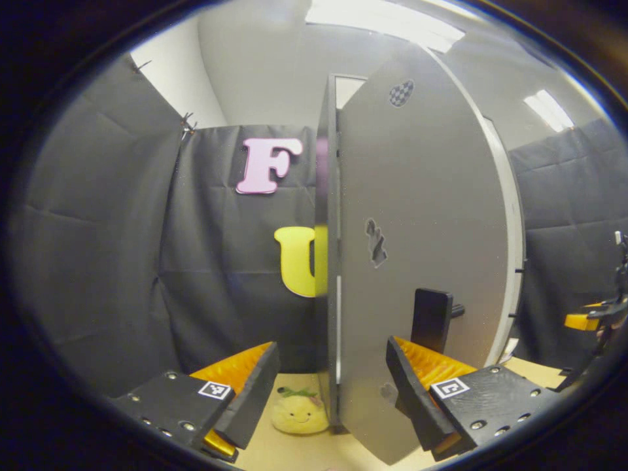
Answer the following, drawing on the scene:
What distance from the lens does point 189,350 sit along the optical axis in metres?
0.725

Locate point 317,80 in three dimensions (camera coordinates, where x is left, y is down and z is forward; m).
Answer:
(0.000, -1.761, 1.539)

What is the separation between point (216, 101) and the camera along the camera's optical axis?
1.722 metres

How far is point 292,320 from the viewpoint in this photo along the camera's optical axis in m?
0.842

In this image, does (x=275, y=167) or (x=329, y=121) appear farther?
(x=275, y=167)

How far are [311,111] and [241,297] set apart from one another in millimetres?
2333

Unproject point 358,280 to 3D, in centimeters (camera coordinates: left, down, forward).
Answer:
(-6.4, 7.5, 29.4)

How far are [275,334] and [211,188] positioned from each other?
82.3 centimetres

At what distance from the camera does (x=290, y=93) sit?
1.755 meters

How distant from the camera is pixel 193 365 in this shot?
2.333 feet

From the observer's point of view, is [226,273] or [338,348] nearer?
[338,348]

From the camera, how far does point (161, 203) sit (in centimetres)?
78.8

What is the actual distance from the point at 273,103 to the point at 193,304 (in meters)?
2.353

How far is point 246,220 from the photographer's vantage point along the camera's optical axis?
0.890 metres

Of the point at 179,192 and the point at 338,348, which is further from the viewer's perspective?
the point at 179,192

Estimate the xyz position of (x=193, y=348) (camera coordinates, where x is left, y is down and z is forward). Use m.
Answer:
(0.585, 0.602, 0.733)

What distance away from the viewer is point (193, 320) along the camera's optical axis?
76.4cm

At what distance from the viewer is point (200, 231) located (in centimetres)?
84.8

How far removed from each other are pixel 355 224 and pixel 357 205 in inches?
1.29

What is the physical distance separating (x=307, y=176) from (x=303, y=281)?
537 millimetres

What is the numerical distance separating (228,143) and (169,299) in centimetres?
93.1
